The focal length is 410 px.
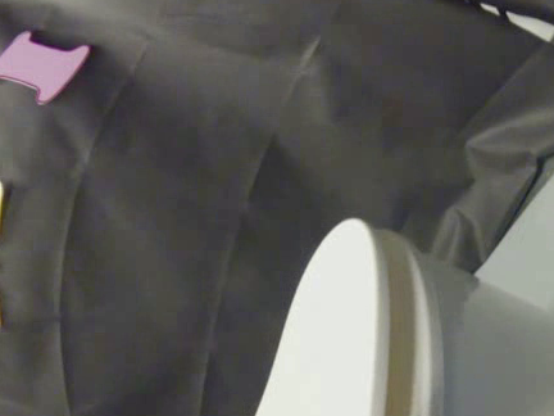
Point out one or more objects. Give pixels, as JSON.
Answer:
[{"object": "toilet lid", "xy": [326, 379]}]

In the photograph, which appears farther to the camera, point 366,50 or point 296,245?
point 296,245

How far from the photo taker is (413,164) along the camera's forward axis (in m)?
0.921

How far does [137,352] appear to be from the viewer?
97.7cm

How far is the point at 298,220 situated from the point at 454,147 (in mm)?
409

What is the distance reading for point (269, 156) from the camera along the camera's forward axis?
93.2 cm

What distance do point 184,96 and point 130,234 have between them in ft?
1.164

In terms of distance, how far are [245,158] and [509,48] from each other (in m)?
0.638

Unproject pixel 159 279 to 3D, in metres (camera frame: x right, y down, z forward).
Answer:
(-0.290, 0.169, 0.954)

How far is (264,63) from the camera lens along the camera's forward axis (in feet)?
2.870

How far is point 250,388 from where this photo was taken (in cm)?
104.2

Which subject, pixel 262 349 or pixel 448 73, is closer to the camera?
pixel 448 73

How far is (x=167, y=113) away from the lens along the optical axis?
2.899 ft

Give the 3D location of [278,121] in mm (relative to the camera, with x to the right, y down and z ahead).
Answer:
(-10, -218, 907)

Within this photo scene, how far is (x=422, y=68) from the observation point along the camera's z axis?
82.0cm

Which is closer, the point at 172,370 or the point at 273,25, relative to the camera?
the point at 273,25

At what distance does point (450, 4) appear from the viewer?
730 mm

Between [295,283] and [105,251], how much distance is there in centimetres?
48.9
